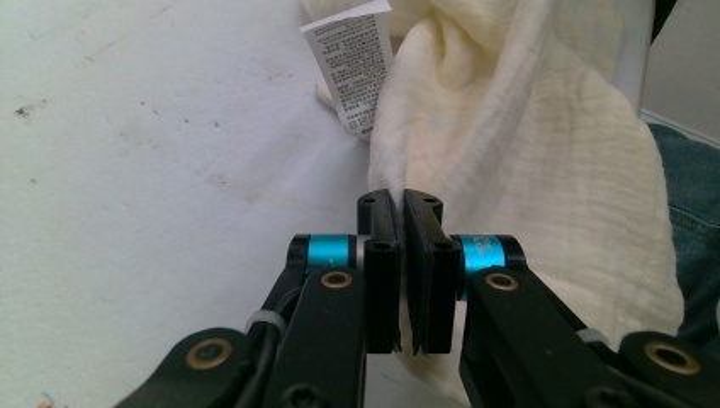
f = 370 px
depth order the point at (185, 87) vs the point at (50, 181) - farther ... point at (185, 87)
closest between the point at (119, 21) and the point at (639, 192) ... point at (639, 192)
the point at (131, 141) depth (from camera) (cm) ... 16.4
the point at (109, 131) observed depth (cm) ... 16.7
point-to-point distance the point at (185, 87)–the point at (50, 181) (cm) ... 7.2
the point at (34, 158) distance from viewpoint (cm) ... 15.7
